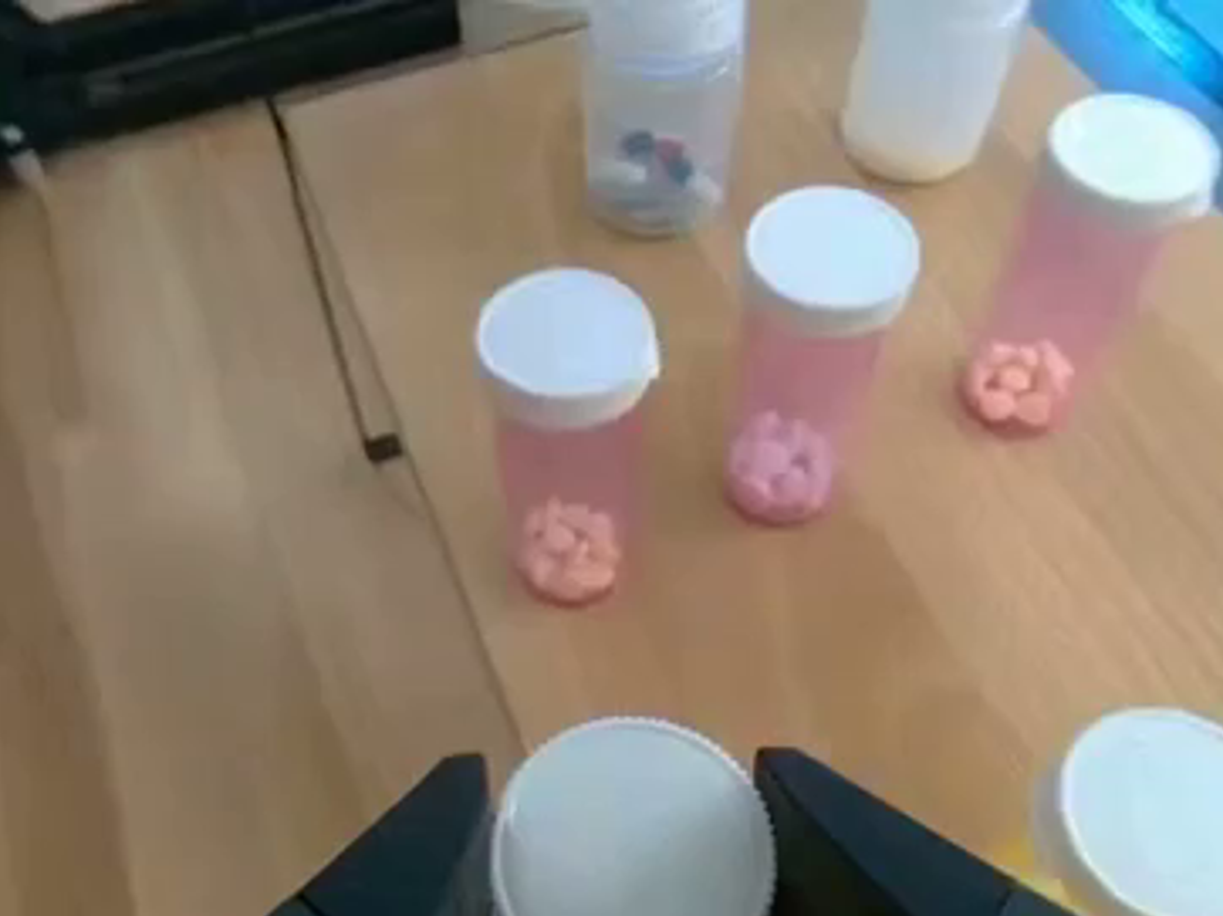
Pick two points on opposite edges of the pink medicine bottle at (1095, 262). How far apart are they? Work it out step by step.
True size ~ 6.3 cm
Edges: (1034, 429), (1155, 99)
Size in pixels = sqrt((1155 - 1034)**2 + (429 - 99)**2) = 351 px
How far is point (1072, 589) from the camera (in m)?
0.207
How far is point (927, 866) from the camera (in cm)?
7.9
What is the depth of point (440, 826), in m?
0.087
